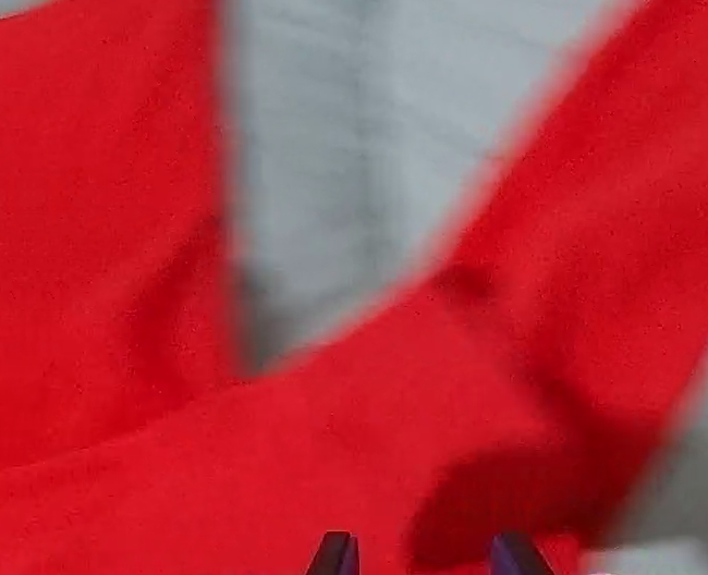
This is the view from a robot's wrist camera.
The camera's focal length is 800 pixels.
Operator: Now find how far the spot at (688, 23) is from the spot at (92, 387). Answer in cm. No need to be exact. Reply in plain English.
Robot: Best guess: 25 cm.
Operator: From where this photo was taken, how far away is the spot at (688, 23), in cm? No need to be exact. Reply in plain English.
Robot: Approximately 26 cm.
Operator: Find the distance between the spot at (423, 436) and the camera. Answer in cm. No need to be exact. Reply in plain English.
Robot: About 20 cm.
Operator: Estimate the distance from the camera to the spot at (399, 354). Answer in cm. No need to be exact. Reply in plain English.
Robot: Close to 22 cm.
Operator: I need to know which is nearer the camera, the spot at (354, 283) or the spot at (619, 130). Reply in plain English.
Robot: The spot at (619, 130) is in front.
Operator: Need the farther of the spot at (92, 387) and the spot at (615, 327) from the camera. Reply in plain English.
Robot: It's the spot at (92, 387).
Operator: In the actual world, the spot at (354, 283) is how far from the spot at (399, 354), in cm? No need to be exact. Reply in plain English.
Robot: I get 9 cm.
